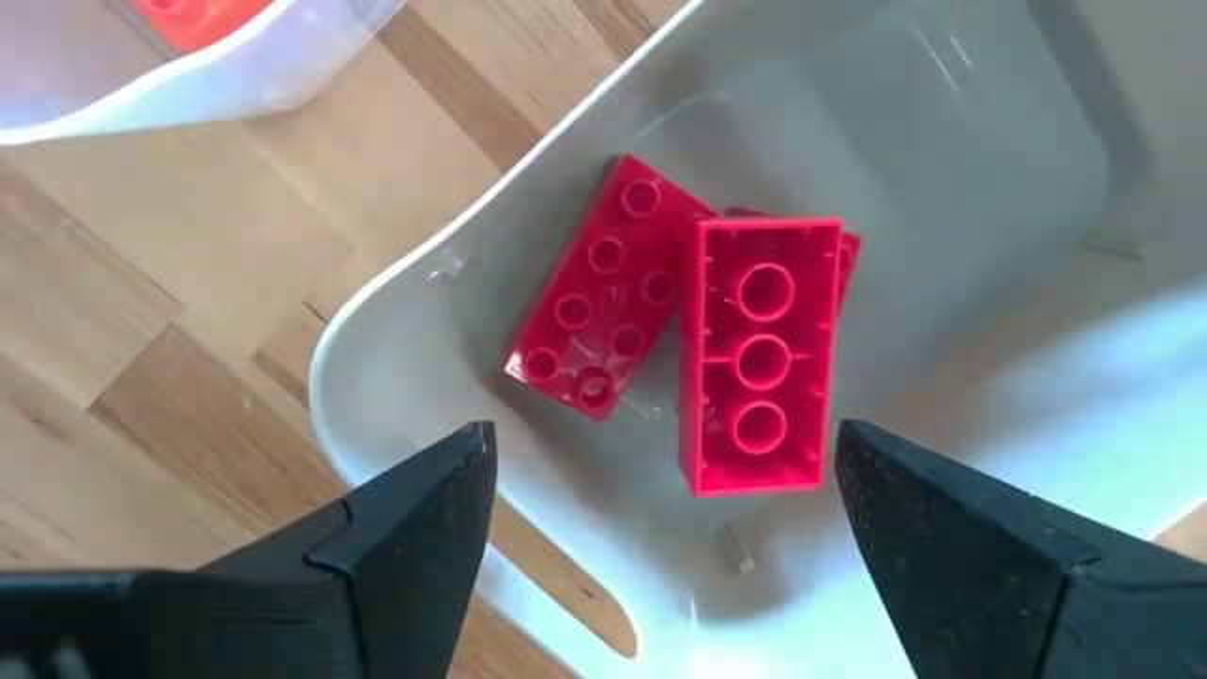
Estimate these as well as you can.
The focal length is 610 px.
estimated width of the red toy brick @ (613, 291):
31 mm
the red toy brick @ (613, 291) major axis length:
63 mm
